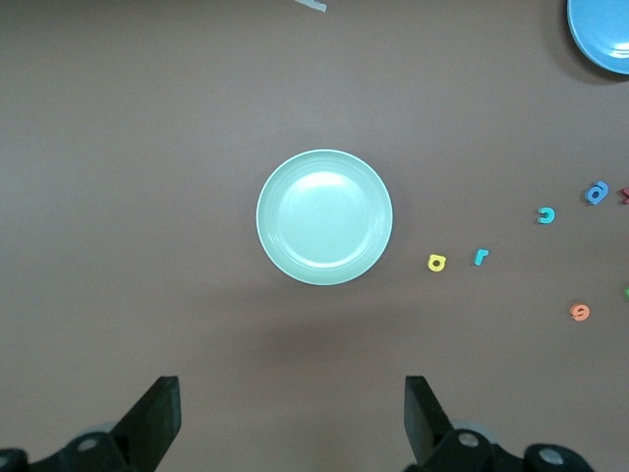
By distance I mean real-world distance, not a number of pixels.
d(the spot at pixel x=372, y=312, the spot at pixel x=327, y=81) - 35.3 cm
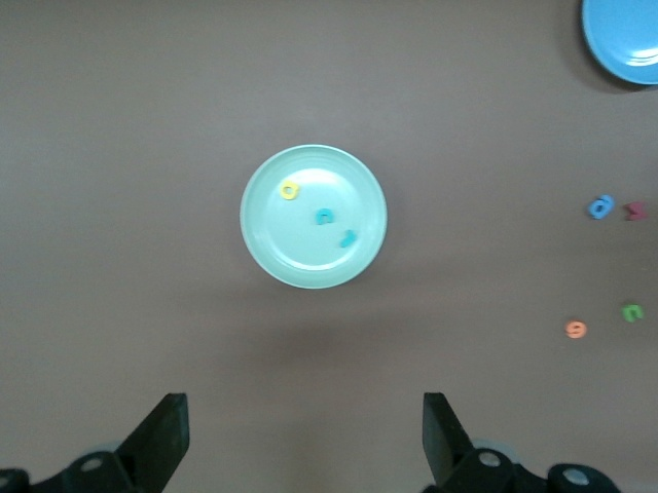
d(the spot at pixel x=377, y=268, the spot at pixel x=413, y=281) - 5.7 cm
